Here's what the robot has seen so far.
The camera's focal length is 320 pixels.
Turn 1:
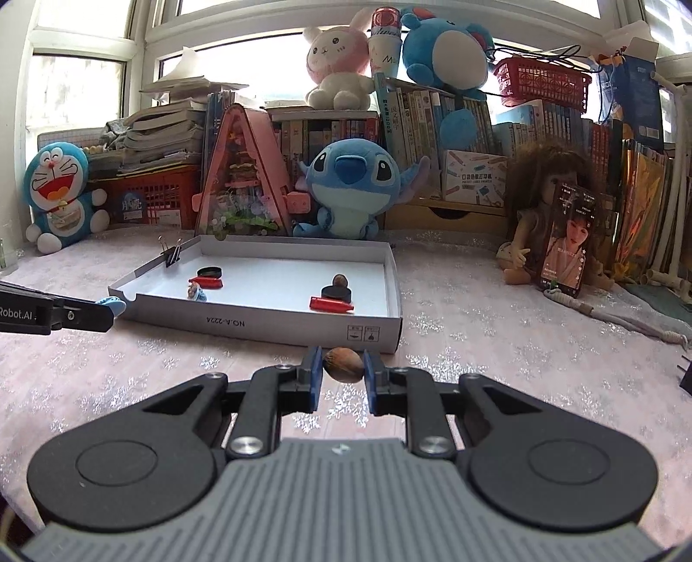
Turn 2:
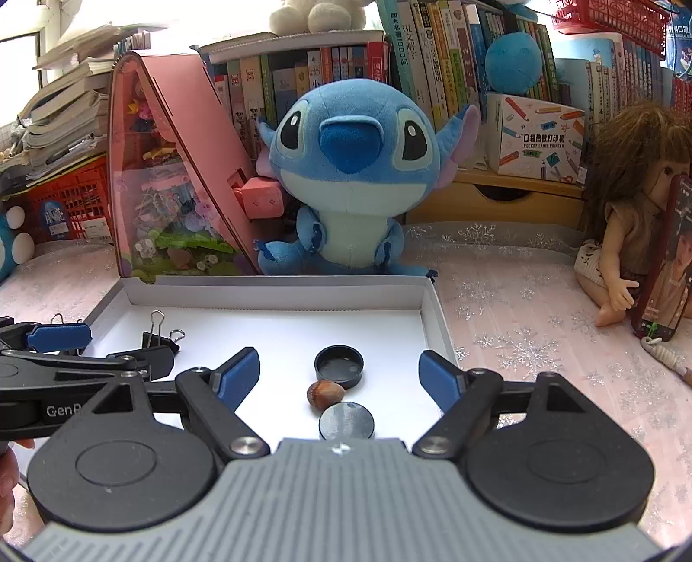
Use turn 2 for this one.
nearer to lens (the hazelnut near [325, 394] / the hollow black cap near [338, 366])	the hazelnut
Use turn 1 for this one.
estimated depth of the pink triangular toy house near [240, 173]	50.6 cm
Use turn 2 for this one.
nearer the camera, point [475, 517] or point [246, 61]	point [475, 517]
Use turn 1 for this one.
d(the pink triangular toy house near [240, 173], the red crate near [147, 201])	29.4 cm
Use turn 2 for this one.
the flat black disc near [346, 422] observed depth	17.9 cm
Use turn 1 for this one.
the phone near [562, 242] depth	39.6 cm
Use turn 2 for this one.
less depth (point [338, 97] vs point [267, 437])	point [267, 437]
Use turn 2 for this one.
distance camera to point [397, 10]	27.8 cm
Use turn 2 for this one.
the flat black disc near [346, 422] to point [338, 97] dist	23.1 cm
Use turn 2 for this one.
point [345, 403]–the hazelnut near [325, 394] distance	1.4 cm
